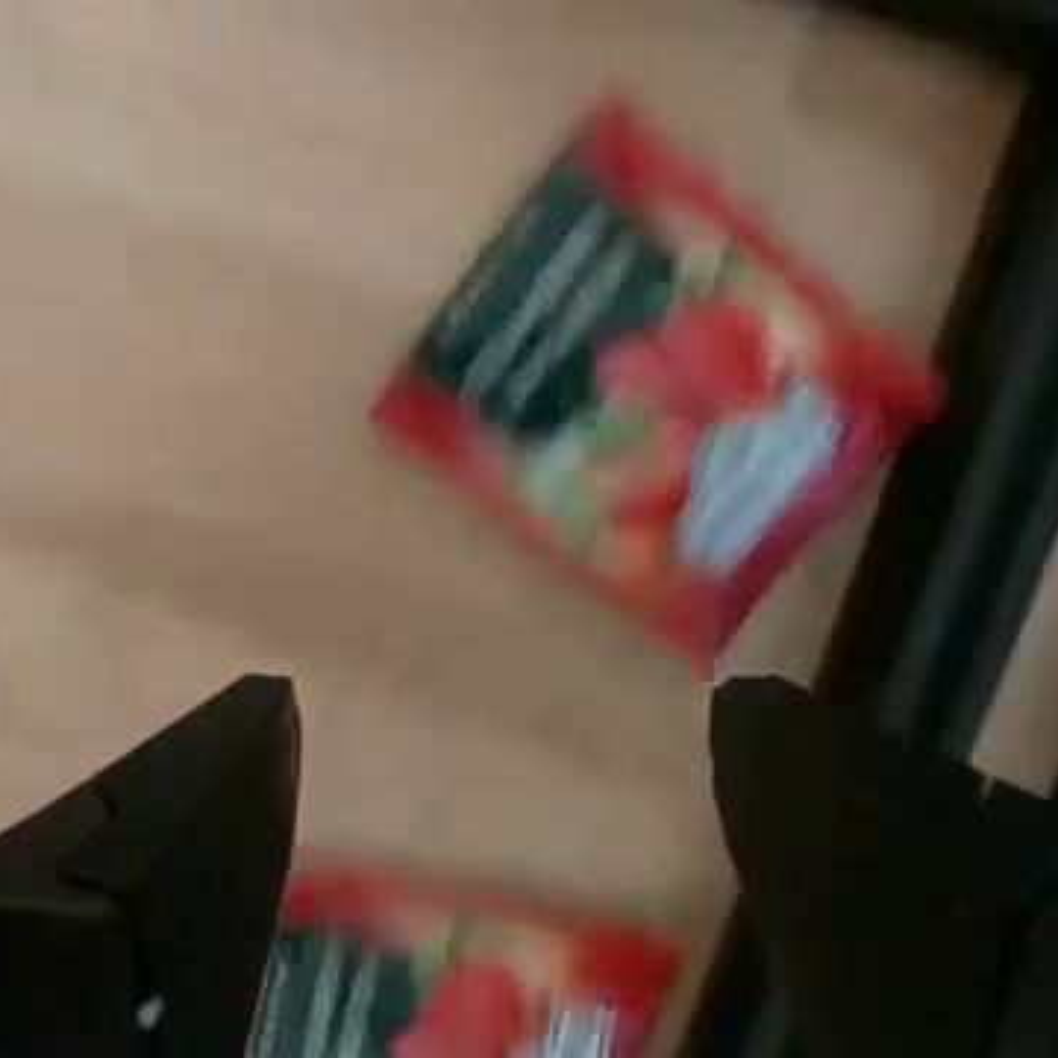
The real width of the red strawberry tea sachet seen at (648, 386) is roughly 79 millimeters.
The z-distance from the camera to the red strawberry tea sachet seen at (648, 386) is 169 millimeters.
